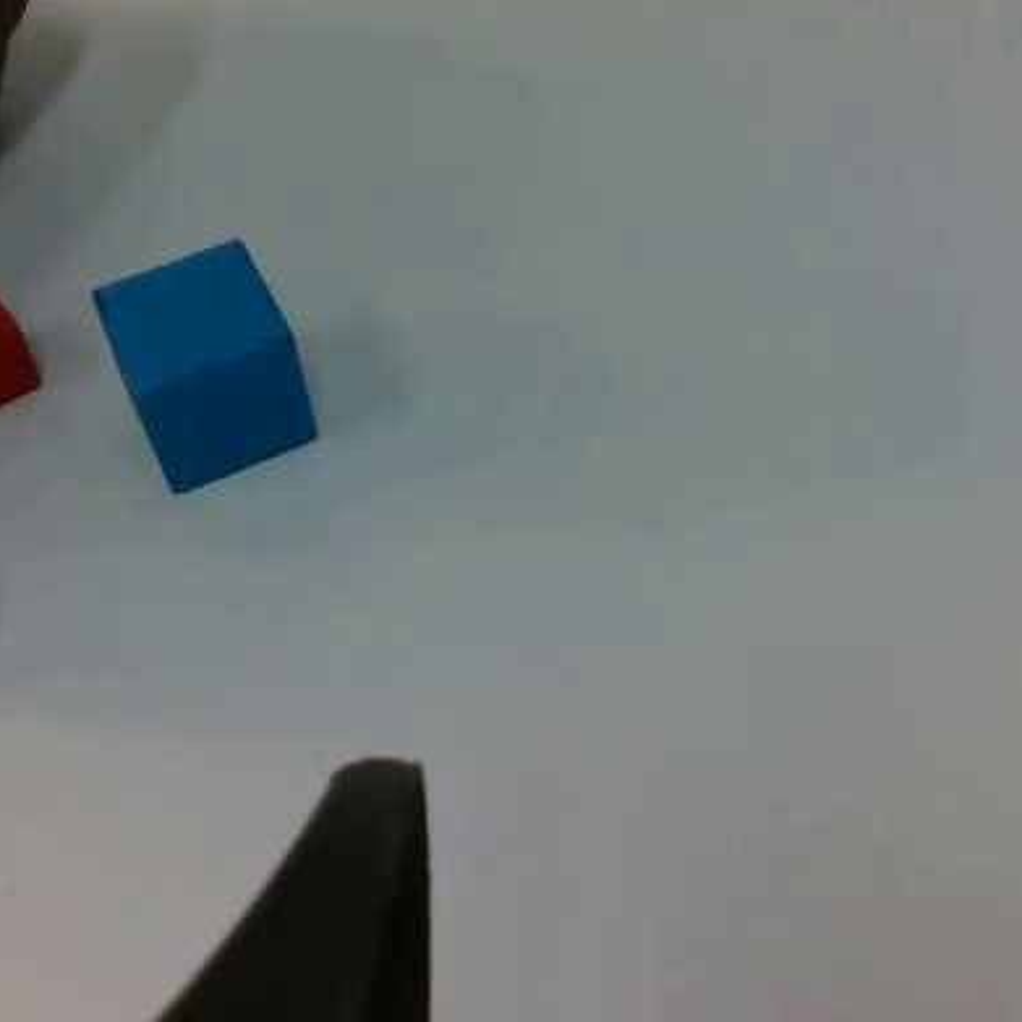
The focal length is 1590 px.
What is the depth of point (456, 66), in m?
0.630
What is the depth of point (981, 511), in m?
0.476
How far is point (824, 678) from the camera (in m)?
0.441
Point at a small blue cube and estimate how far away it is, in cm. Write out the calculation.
Location: (197, 330)
Opposite edges: (170, 264), (250, 463)
Apparent span = √((250 - 170)² + (463 - 264)²) = 214 px
Physical span ≈ 6.6 cm
Depth = focal length × physical span / apparent span = 1590 × 6.6 / 214 = 49.0 cm
